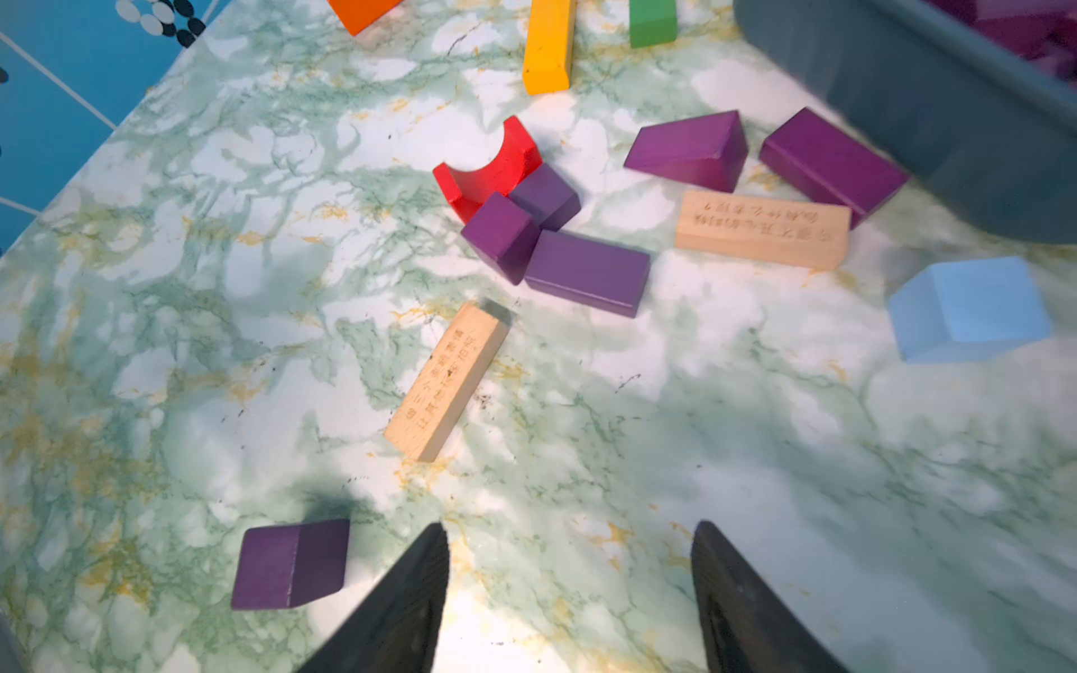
Roughly how far is the bar near [827, 162] from the storage bin near [931, 88] in the actual scene?
Close to 4.2 centimetres.
Not the pixel distance, the real one: how far is the lone purple cube near [291, 562] from the wedge near [693, 147]?
26.7 centimetres
How long is the wedge near [693, 147] from one end to the other?
Roughly 6.2 centimetres at its longest.
